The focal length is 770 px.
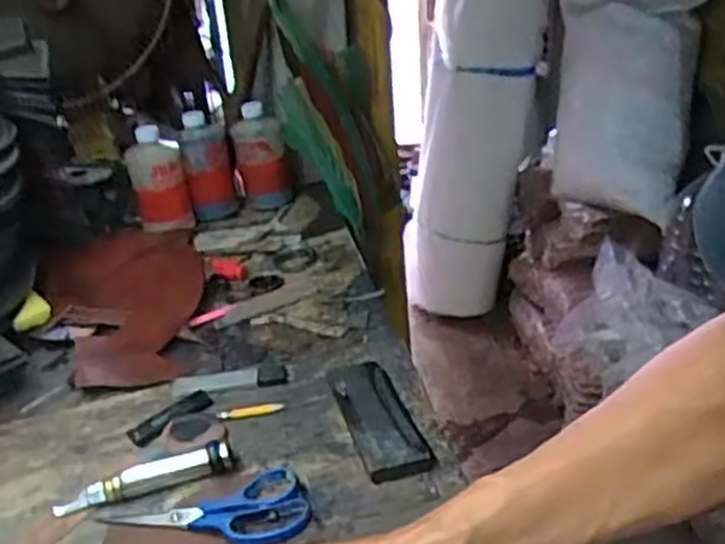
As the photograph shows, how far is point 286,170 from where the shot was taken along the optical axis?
1.118 metres

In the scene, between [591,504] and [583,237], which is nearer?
[591,504]

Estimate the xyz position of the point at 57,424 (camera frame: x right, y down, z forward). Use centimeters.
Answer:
(-29.3, 14.7, 74.0)

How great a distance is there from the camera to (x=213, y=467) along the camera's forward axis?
644 mm

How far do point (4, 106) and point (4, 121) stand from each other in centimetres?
1.6

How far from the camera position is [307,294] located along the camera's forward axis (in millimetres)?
928

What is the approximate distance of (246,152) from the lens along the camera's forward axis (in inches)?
43.78

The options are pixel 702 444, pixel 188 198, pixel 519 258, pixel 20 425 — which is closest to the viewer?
pixel 702 444

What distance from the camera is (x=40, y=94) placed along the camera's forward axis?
0.851m

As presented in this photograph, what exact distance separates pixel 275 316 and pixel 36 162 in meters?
0.332

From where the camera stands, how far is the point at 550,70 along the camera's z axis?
96.05 inches

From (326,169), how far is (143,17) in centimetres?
40.5

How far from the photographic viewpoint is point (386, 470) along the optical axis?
0.619m

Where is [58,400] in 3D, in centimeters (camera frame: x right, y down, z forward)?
(-31.1, 13.2, 78.8)

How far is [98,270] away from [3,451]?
28.1 centimetres

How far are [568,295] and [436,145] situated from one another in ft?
1.782

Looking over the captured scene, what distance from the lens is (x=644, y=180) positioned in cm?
191.7

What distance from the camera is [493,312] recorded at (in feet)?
7.699

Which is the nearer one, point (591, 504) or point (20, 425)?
point (591, 504)

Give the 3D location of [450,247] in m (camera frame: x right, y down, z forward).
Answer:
(0.250, -0.069, 2.184)

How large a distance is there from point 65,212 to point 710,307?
1313 millimetres

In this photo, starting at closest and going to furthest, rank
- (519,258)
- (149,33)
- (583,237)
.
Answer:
(149,33) < (583,237) < (519,258)
